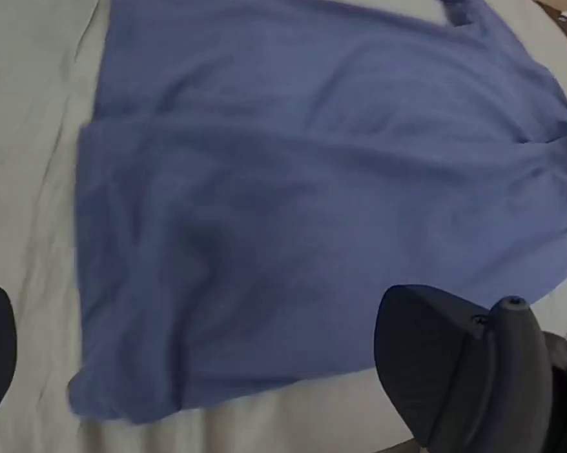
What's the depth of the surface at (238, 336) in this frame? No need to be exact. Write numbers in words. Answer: twenty centimetres
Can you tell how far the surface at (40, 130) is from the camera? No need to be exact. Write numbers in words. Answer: nineteen centimetres
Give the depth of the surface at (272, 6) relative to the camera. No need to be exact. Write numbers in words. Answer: twenty-nine centimetres
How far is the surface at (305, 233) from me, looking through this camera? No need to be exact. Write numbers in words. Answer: twenty-three centimetres
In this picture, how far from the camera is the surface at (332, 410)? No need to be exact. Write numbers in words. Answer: twenty centimetres
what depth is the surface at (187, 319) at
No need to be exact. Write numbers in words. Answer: nineteen centimetres
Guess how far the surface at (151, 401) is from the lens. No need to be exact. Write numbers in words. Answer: seventeen centimetres
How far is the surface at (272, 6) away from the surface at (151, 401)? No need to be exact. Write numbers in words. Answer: thirty-two centimetres
